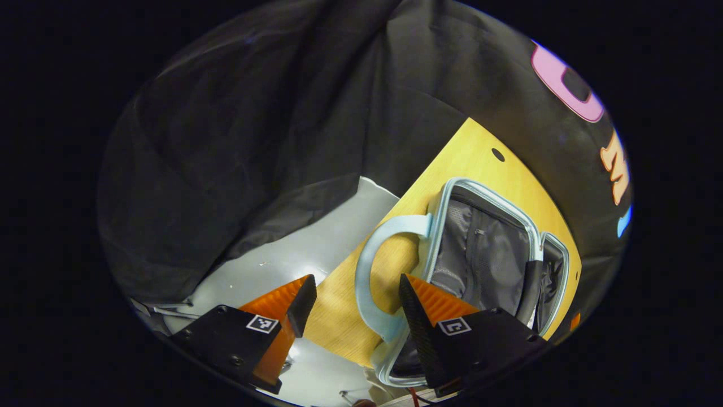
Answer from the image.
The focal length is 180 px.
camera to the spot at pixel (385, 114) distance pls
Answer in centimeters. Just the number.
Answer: 66
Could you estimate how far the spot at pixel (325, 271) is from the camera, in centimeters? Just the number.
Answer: 85
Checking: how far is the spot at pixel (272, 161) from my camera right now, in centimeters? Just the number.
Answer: 52
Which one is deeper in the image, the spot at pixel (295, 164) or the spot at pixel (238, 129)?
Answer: spot at pixel (295, 164)
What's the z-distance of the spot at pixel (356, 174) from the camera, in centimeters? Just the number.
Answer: 97
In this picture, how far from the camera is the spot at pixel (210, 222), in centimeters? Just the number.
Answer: 45
